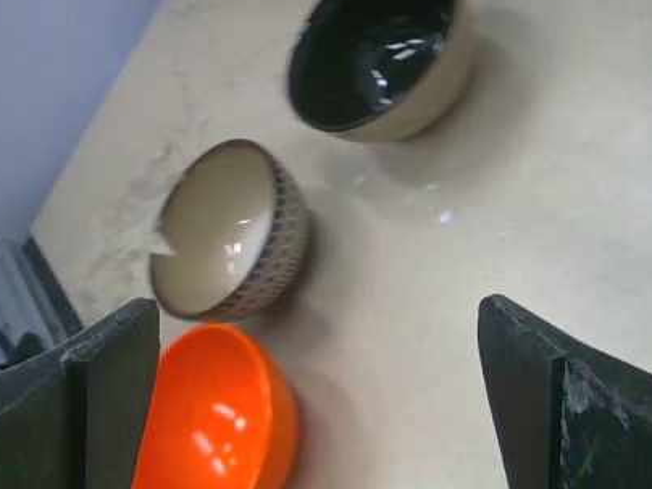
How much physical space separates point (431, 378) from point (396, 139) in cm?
12.8

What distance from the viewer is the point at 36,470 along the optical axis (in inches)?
3.36

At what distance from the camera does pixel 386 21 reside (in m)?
0.38

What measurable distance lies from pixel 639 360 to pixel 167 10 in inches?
22.91

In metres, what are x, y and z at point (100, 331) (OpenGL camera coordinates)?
(-0.042, -0.016, -0.117)

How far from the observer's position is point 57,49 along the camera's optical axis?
2.185ft

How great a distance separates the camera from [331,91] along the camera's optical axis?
0.38m

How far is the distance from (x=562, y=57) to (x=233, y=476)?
0.28 metres

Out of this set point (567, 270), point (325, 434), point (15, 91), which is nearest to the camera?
point (567, 270)

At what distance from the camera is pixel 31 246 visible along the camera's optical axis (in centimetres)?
68.7

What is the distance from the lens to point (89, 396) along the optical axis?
104mm

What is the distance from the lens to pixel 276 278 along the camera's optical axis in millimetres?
348

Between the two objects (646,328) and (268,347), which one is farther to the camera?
(268,347)

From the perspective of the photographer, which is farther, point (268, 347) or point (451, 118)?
point (268, 347)

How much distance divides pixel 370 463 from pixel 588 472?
9.47 inches

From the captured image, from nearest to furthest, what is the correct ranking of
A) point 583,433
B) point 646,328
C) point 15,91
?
point 583,433 < point 646,328 < point 15,91

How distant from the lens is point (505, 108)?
0.34 metres

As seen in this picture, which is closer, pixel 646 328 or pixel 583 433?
pixel 583 433

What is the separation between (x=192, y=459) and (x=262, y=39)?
13.07 inches

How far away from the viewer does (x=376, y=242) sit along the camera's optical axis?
364mm

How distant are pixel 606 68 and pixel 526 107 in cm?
4.1

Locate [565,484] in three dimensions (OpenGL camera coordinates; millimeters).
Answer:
(37, -37, -97)

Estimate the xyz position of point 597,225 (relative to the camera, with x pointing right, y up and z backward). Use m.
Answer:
(0.122, 0.009, -0.283)
